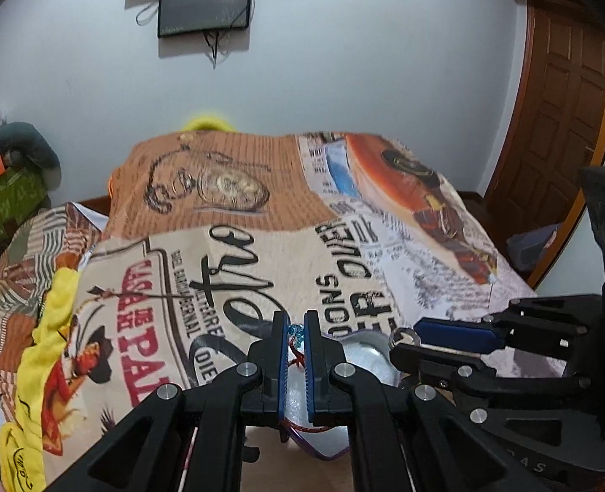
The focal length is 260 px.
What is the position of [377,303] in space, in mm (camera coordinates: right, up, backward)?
(73, -56, -242)

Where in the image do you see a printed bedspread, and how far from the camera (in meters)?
(254, 244), 0.309 meters

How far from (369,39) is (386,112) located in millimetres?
442

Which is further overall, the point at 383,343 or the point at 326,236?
the point at 326,236

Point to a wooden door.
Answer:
(557,129)

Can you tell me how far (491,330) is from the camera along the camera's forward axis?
10.5cm

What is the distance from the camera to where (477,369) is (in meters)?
0.086

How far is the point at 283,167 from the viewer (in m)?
0.562

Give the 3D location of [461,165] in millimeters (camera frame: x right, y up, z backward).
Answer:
(1215, 624, -1645)

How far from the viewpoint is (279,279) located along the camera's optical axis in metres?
0.258

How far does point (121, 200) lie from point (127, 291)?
23.0 centimetres

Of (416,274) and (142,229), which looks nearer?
(416,274)

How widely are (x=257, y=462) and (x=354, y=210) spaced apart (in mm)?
345

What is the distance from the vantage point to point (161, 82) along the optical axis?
88.0cm

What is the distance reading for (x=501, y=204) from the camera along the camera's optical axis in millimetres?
1590

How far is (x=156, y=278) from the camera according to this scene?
253 mm

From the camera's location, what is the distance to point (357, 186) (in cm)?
55.7

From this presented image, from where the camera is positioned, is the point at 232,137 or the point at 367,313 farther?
the point at 232,137
